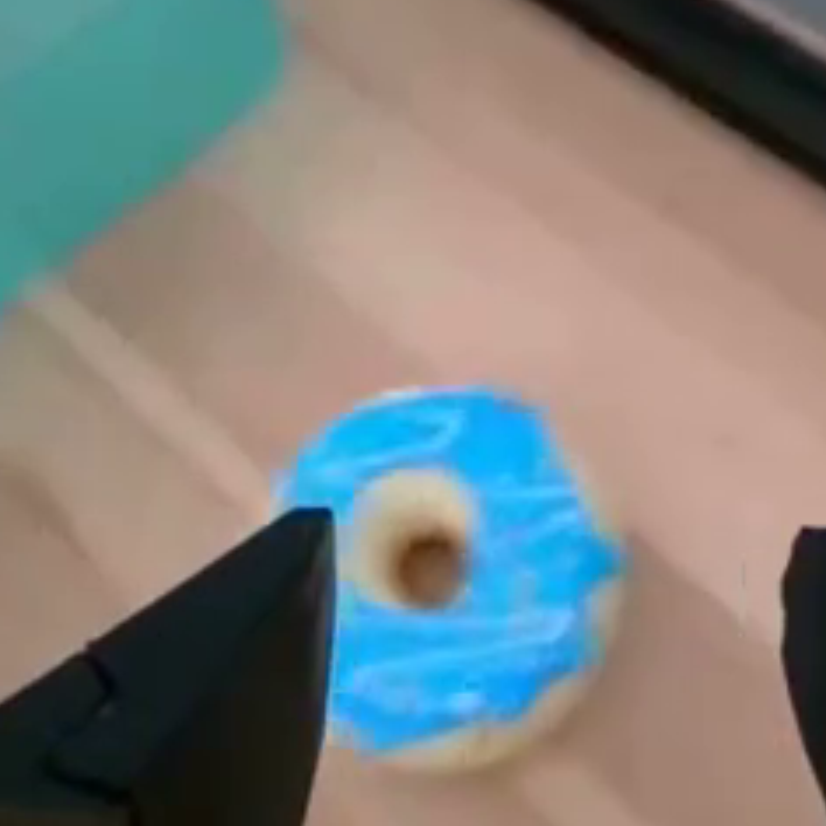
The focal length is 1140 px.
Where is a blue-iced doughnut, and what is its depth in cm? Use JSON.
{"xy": [439, 463], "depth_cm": 24.6}
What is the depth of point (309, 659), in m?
0.092
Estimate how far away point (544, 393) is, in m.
0.279
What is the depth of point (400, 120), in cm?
31.4
